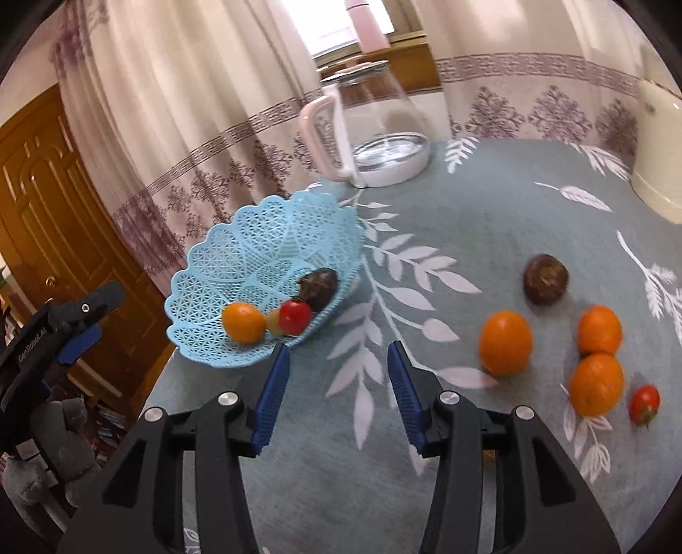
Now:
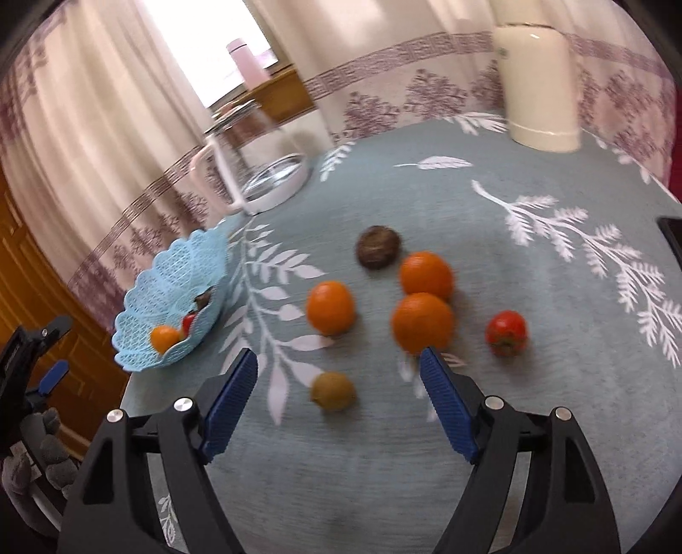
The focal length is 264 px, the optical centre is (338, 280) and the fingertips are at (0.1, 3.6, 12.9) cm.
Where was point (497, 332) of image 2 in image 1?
[641, 404]
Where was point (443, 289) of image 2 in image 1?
[614, 352]
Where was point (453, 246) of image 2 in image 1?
[607, 300]
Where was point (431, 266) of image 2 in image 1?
[612, 326]
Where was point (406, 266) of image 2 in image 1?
[588, 318]
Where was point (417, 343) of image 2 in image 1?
[600, 408]
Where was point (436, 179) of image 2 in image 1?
[583, 215]
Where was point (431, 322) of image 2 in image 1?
[613, 388]
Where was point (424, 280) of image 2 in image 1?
[606, 340]
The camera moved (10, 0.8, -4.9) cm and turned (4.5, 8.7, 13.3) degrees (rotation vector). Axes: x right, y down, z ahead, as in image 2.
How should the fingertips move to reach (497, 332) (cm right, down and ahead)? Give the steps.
In image 1: (641, 404)
Lens distortion: too large to triangulate
Depth by eye: about 12.8 cm
Right of the camera: about 9.0 cm
Down from the camera: about 3.0 cm
Offset = (right, down, depth) - fingertips = (9.0, 3.0, 12.8) - (0.1, 3.6, 12.9) = (8.9, -0.6, -0.1) cm
If I closed now, would that point be between the fingertips? no
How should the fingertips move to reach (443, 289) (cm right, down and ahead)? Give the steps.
In image 1: (614, 352)
Lens distortion: too large to triangulate
Depth by eye: about 16.6 cm
Right of the camera: about 7.0 cm
Down from the camera: about 0.6 cm
Offset = (right, down, depth) - fingertips = (7.0, 0.6, 16.6) - (0.1, 3.6, 12.9) = (6.9, -3.0, 3.7) cm
If I closed now, would that point be between the fingertips? no
